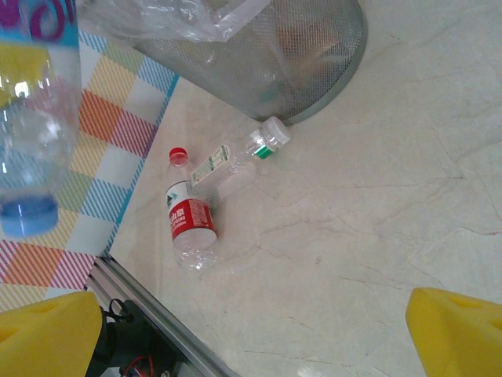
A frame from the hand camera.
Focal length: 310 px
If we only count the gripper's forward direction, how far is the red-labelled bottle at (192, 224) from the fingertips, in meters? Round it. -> 0.30 meters
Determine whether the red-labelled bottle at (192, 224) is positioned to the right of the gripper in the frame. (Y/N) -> N
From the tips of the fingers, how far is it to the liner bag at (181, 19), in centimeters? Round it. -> 25 centimeters
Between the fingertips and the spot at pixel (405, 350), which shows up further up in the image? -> the fingertips
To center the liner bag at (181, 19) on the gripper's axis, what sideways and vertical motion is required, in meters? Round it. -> left 0.06 meters, up 0.09 meters
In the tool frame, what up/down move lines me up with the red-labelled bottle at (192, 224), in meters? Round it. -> down 0.16 meters
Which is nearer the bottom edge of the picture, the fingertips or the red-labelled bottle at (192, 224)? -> the fingertips
